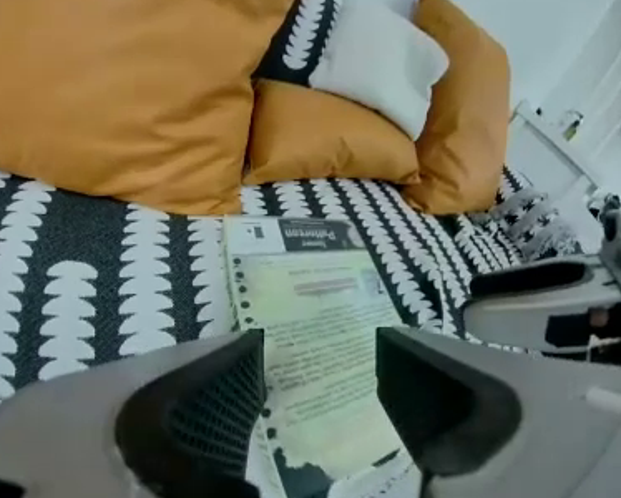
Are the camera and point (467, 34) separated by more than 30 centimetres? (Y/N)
Y
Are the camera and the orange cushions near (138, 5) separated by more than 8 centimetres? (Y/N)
Y
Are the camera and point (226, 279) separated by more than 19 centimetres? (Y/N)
Y
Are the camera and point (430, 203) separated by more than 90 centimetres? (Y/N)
N
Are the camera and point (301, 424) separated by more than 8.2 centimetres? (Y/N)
Y
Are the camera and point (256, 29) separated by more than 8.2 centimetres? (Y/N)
Y
